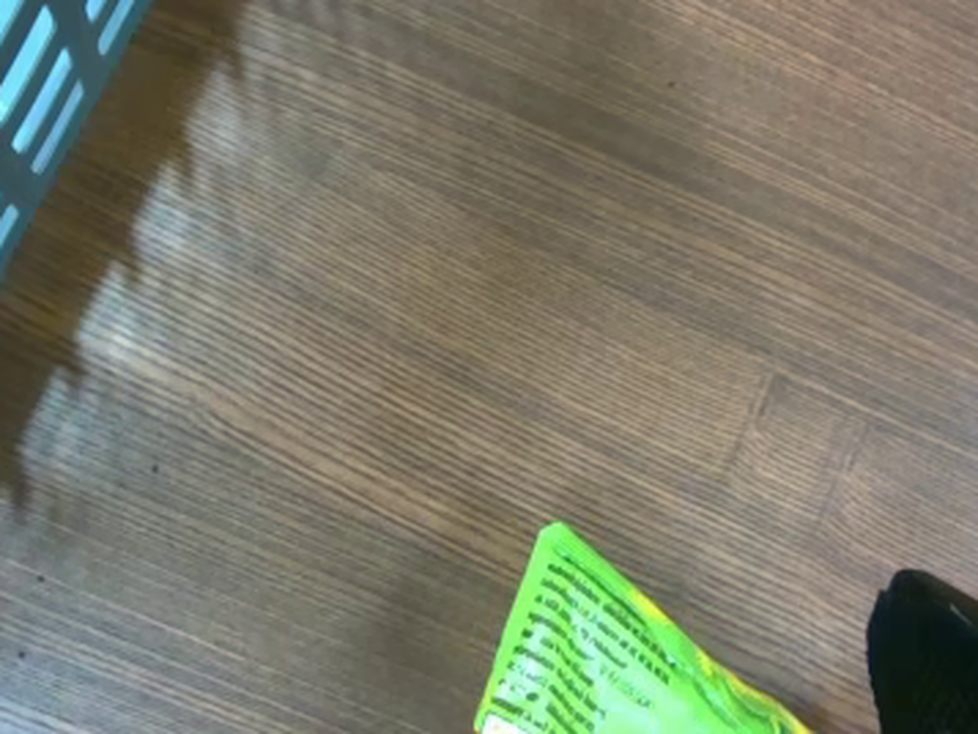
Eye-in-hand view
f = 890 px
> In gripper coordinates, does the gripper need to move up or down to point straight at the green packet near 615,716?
down
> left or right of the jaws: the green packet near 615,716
right
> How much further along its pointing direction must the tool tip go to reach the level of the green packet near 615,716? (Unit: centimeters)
10.5 centimeters
